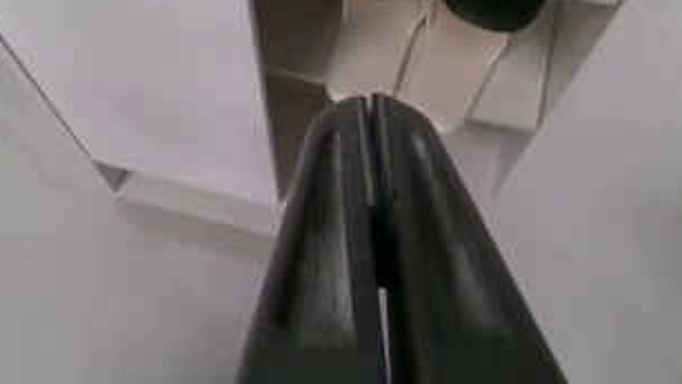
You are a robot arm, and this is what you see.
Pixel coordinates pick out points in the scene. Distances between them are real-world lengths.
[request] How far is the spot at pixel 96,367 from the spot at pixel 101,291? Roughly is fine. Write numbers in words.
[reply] One hundred twelve millimetres
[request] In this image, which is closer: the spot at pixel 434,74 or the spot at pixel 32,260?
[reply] The spot at pixel 434,74
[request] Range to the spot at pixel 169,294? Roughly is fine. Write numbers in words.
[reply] One thousand one hundred five millimetres
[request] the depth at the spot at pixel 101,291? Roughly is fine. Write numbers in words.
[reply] One thousand one hundred ten millimetres
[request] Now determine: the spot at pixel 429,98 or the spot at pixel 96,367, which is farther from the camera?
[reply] The spot at pixel 96,367
